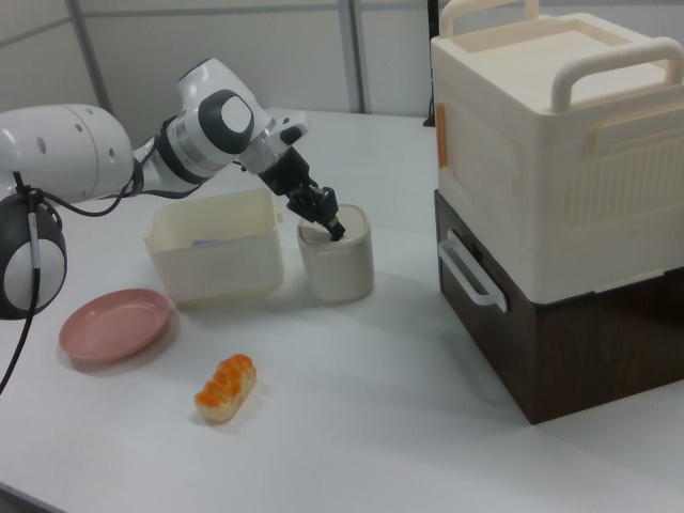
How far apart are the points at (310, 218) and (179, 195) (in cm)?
23.7
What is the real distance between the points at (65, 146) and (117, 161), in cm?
6.7
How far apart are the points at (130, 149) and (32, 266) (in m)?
0.21
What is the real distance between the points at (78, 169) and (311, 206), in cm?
45.3
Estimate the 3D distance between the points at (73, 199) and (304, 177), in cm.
41.6
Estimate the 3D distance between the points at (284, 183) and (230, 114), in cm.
16.0
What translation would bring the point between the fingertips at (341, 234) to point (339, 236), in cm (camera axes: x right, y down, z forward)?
-0.4, 0.4, -1.1
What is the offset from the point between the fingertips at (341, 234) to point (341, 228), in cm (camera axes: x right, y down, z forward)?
0.0, -1.1, -1.4
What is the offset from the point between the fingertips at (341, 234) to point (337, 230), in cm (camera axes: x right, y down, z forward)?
-0.7, -0.7, -2.0
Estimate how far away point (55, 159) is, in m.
0.66
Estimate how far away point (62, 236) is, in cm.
63.8
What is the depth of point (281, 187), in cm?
104.2
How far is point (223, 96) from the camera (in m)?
0.93
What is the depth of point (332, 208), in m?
1.08
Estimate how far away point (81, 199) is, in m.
0.72
